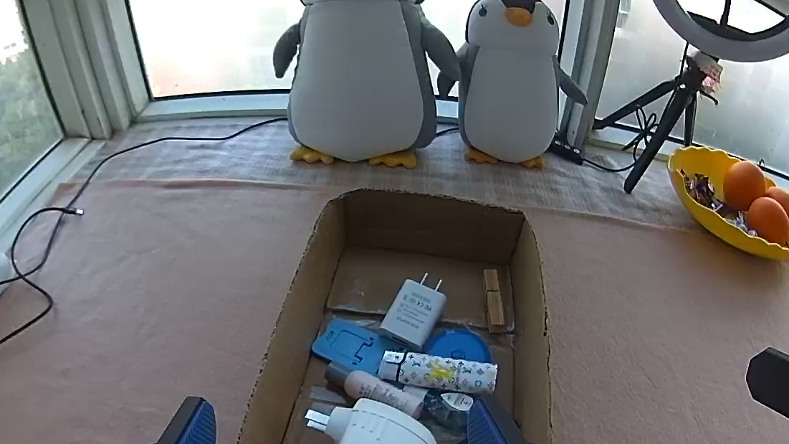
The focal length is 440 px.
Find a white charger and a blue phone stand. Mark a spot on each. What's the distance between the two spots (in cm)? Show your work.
White charger: pixel (414, 308), depth ≈ 32.6 cm
Blue phone stand: pixel (346, 345), depth ≈ 33.4 cm
Gap in the image plane ≈ 5.8 cm
Depth gap = 33.4 - 32.6 = 0.8 cm
Distance = √(gap in the image plane² + depth gap²) = √(5.8² + 0.8²) = 5.9 cm
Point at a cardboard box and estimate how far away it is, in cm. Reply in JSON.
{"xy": [284, 329], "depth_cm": 28.7}
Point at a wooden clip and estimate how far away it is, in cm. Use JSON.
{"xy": [496, 298], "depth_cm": 34.1}
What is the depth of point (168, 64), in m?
0.605
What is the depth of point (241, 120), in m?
0.615
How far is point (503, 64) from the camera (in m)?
0.426
